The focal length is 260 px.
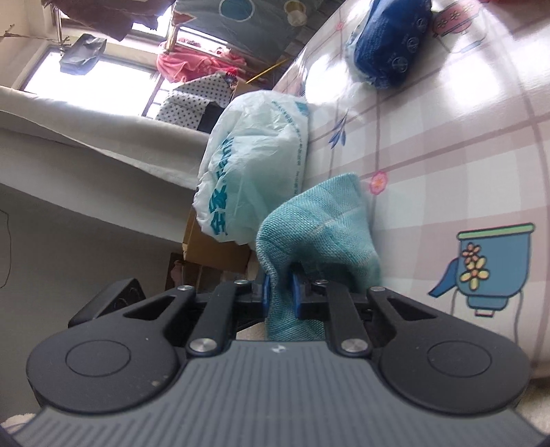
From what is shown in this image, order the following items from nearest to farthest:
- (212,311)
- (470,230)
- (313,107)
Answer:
(212,311) → (470,230) → (313,107)

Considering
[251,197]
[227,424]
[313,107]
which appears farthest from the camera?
[313,107]

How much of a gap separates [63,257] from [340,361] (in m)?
1.778

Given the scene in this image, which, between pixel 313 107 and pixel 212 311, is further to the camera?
pixel 313 107

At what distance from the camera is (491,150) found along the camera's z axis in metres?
0.118

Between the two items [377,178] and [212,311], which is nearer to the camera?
[212,311]

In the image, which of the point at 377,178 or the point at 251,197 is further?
the point at 251,197

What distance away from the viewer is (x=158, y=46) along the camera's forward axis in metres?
1.731

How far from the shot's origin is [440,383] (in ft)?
0.130

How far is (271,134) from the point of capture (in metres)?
0.321

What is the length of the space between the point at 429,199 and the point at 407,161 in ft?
0.144

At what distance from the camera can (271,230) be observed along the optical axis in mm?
128

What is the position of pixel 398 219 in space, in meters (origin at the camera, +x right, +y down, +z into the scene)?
(0.091, 0.007, 0.184)

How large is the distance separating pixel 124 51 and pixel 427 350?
8.675 ft

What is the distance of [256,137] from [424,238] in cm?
23.5

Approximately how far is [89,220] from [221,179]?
106.8 centimetres

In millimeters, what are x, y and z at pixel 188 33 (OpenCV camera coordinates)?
(-676, -1307, 1485)

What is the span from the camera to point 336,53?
0.355 m

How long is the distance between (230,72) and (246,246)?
1779 mm

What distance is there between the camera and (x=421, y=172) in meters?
0.173

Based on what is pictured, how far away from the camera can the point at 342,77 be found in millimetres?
319

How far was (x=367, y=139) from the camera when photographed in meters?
0.244

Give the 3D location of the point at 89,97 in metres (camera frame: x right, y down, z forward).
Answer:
(-1.635, -0.970, 1.598)
